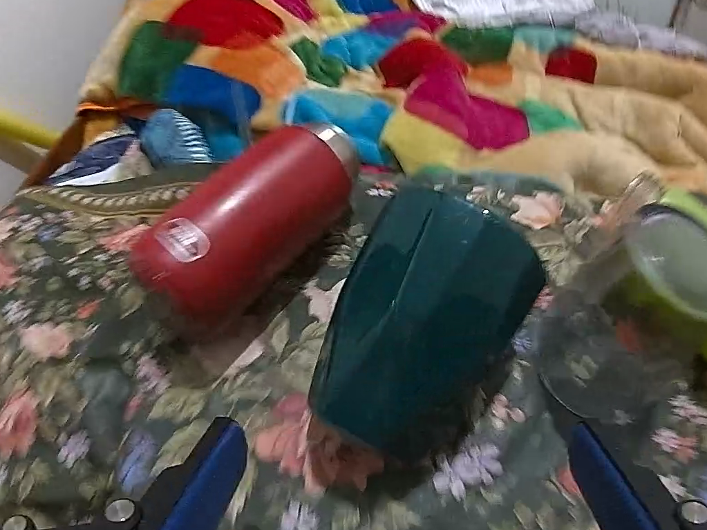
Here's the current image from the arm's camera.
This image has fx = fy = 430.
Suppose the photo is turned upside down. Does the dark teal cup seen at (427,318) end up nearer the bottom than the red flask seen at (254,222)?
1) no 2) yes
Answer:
1)
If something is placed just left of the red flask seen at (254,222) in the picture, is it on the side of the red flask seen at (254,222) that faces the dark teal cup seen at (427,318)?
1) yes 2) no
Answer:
2)
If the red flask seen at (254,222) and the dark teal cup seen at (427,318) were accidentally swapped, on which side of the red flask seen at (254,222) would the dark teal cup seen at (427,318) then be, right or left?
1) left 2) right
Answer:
1)
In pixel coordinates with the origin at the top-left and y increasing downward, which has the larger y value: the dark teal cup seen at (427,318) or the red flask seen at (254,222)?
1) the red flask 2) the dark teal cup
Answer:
2)
